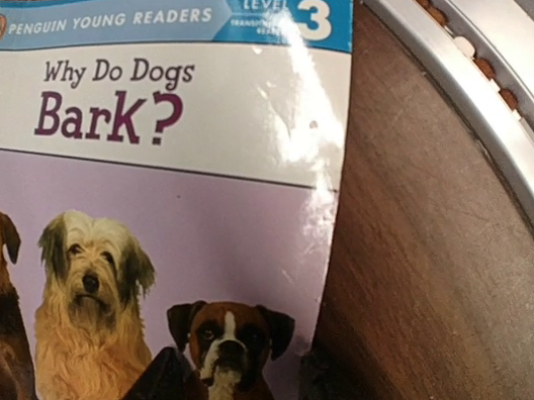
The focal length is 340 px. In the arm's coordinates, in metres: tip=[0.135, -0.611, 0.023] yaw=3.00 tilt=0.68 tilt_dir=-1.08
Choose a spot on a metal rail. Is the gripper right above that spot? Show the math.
Metal rail: at (472, 68)
Spot straight below the gripper: (241, 365)
Error right in the picture ≈ 0.070 m
Error up in the picture ≈ 0.087 m
Picture right, in the arm's axes = (cos(yaw), sin(yaw)) = (cos(3.00), sin(3.00)) = (-0.990, 0.141)
Picture up, in the arm's axes = (-sin(yaw), cos(yaw)) = (-0.141, -0.990)
Move = error right * picture right + error up * picture up = 0.070 * (-0.990, 0.141) + 0.087 * (-0.141, -0.990) = (-0.082, -0.076) m
New position = tip + move = (0.135, -0.611) + (-0.082, -0.076) = (0.053, -0.687) m
Distance to move = sqrt((-0.082)^2 + (-0.076)^2) = 0.112 m
Lined up (within 0.02 m)? 0.112 >= 0.02, so no
